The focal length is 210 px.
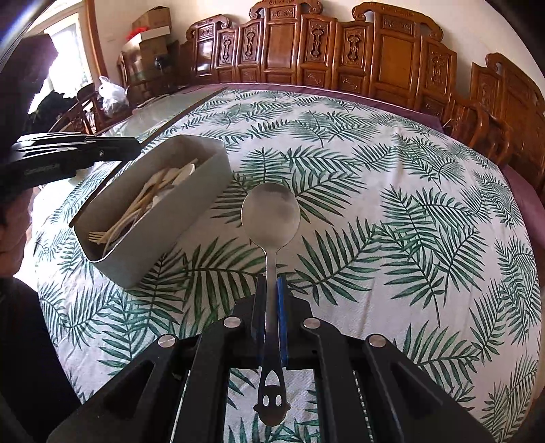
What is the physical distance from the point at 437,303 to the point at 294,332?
0.546ft

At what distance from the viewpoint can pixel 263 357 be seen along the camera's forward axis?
6.8 cm

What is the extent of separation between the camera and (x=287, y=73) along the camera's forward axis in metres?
1.030

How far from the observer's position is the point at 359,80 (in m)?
0.852

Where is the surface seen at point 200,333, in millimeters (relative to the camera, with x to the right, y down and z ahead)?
(-58, 85, 151)

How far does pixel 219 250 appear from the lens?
7.96 inches

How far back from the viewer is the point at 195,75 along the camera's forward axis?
1.347 metres

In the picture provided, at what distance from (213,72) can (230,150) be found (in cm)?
150.4

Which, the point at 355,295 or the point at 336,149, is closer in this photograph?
the point at 355,295

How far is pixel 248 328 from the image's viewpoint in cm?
7.8

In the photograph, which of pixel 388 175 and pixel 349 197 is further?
pixel 388 175

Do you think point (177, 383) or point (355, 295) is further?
point (355, 295)

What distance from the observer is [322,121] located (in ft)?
1.248

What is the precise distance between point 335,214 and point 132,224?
242 mm

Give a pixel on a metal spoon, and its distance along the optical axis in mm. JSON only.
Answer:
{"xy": [270, 212], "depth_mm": 146}

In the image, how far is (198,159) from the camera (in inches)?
11.39

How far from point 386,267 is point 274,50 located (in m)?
1.422

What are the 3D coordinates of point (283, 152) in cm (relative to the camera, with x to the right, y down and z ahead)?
(1.9, -12.0, 30.9)
